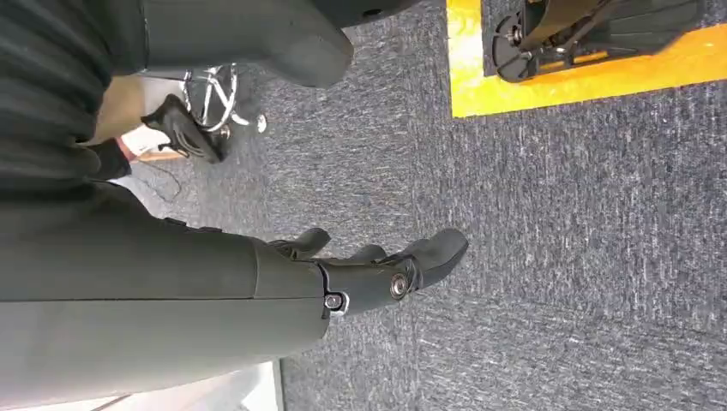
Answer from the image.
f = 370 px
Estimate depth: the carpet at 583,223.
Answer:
about 50.6 centimetres
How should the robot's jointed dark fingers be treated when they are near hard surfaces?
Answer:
Move slowly and avoid knocking them
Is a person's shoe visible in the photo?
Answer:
Yes, a dark one
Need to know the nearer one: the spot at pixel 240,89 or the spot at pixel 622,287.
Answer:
the spot at pixel 622,287
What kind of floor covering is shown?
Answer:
Speckled grey carpet
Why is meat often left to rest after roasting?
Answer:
So the juices redistribute
